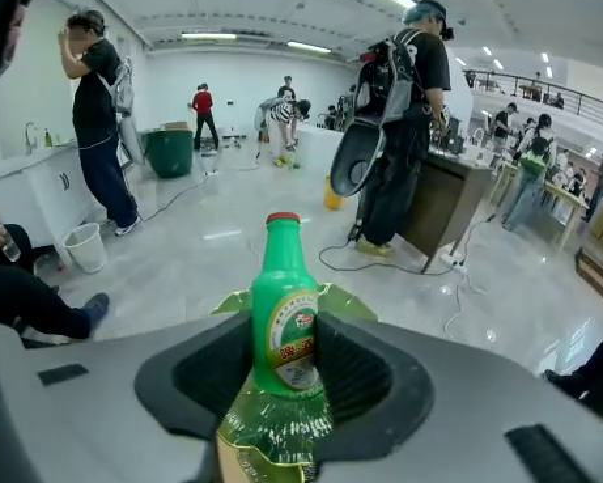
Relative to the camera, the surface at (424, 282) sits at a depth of 1.24 meters.
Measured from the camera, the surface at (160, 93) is 3.52 meters away.
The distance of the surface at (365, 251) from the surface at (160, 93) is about 6.01 meters.
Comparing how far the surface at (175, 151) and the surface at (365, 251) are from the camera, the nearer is the surface at (365, 251).
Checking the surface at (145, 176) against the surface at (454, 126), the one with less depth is the surface at (145, 176).
